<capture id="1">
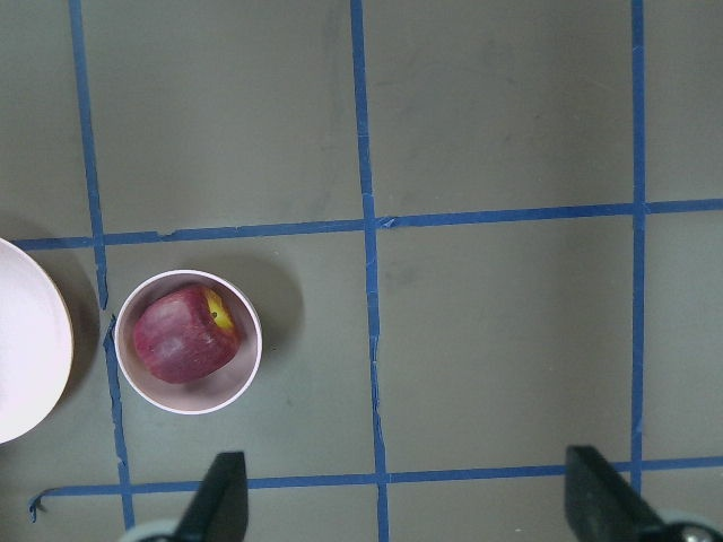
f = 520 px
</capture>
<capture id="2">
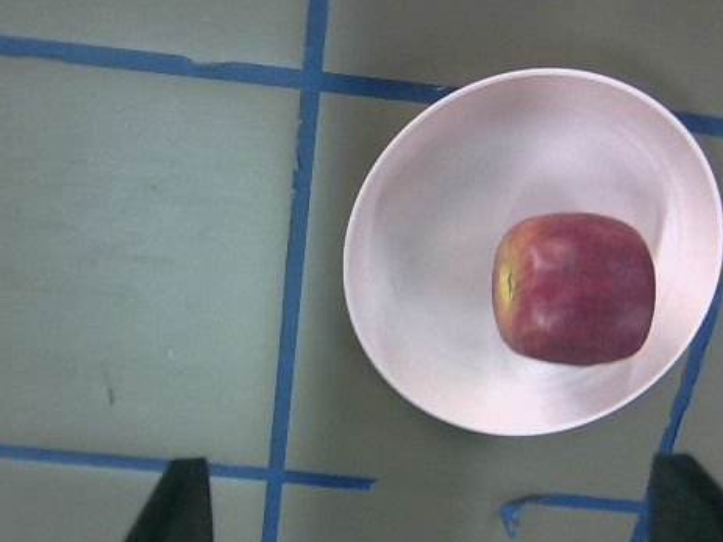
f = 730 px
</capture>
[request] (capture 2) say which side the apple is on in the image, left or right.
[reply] right
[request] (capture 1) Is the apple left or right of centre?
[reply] left
